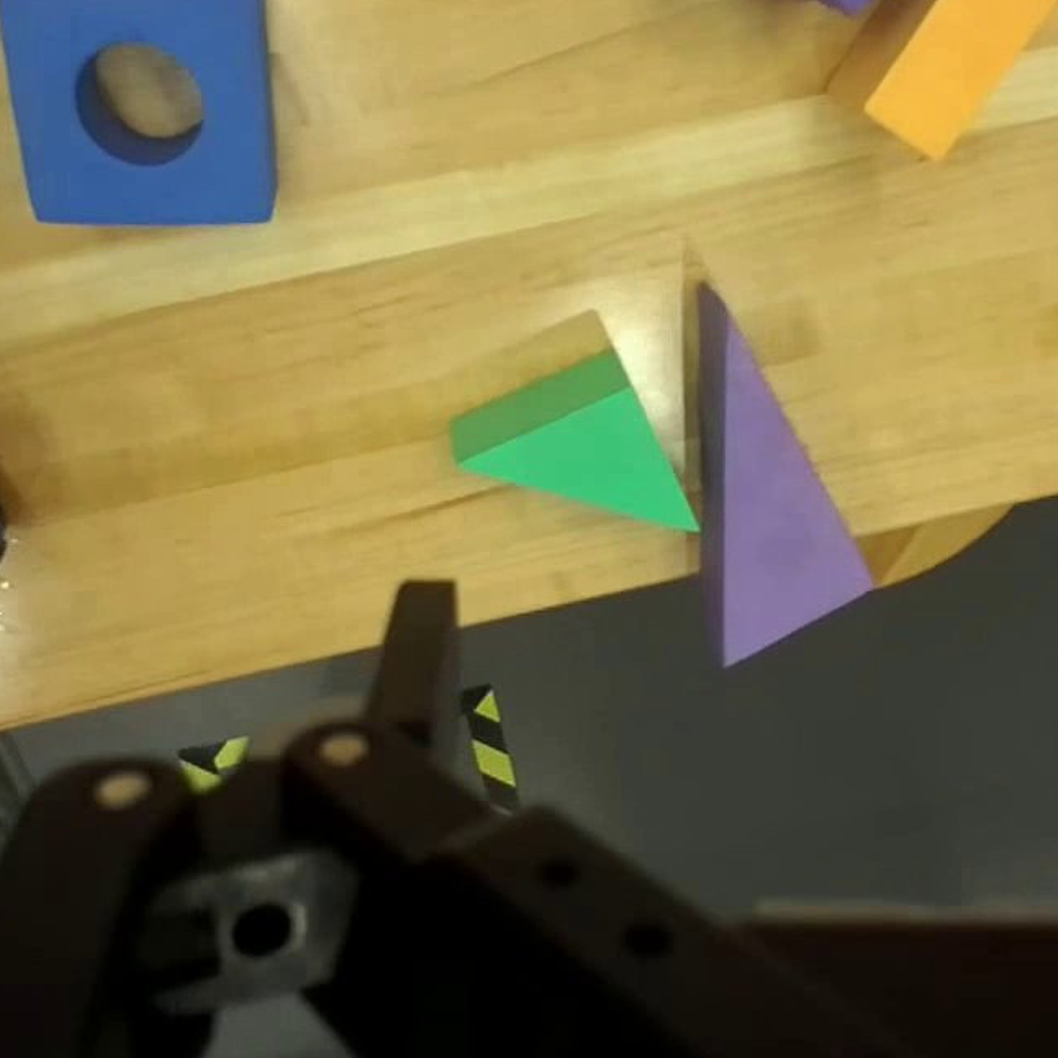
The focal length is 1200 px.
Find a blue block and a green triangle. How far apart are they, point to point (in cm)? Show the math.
Blue block: pixel (113, 177), depth ≈ 38.4 cm
Green triangle: pixel (557, 439), depth ≈ 45.2 cm
Offset in the image plane ≈ 16.2 cm
Depth offset = 45.2 - 38.4 = 6.8 cm
Straight-line distance = √(offset in the image plane² + depth offset²) = √(16.2² + 6.8²) = 17.6 cm
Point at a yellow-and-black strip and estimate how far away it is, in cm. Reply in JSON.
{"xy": [483, 718], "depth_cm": 184.6}
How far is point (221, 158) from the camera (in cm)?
38.5
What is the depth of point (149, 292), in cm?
43.8
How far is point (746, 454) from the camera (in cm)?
46.4
